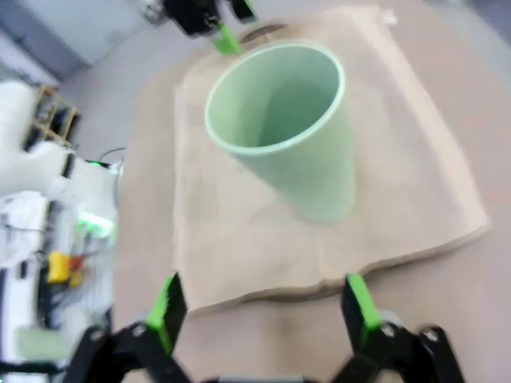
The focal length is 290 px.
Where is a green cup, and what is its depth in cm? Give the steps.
Location: (311, 176)
Edge pixels: (258, 176), (344, 73)
Size in pixels = sqrt((344 - 258)^2 + (176 - 73)^2) = 134 px
True size ≈ 7.8 cm
Depth = focal length * true size / size in pixels = 290 * 7.8 / 134 = 16.9 cm
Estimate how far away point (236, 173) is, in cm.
33.7
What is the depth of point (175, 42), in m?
2.454
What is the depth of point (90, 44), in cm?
303.6
